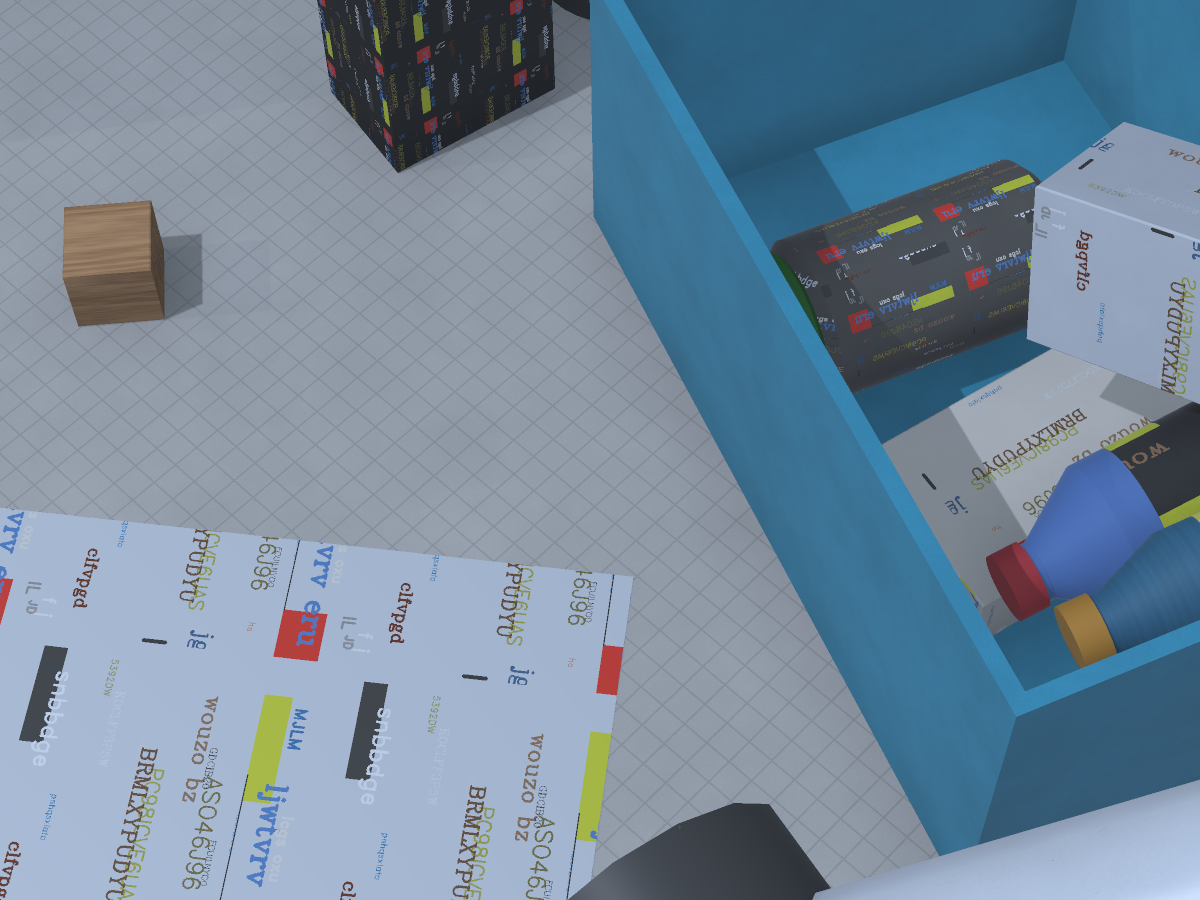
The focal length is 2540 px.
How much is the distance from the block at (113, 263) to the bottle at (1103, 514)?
Around 46.1 cm.
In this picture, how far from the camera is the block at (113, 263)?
Around 116.2 cm.
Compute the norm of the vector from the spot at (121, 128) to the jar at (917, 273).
Around 41.0 cm.
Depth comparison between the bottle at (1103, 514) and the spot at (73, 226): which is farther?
The spot at (73, 226).
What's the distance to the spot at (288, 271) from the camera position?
Around 120.8 cm.
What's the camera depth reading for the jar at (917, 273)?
Around 111.2 cm.
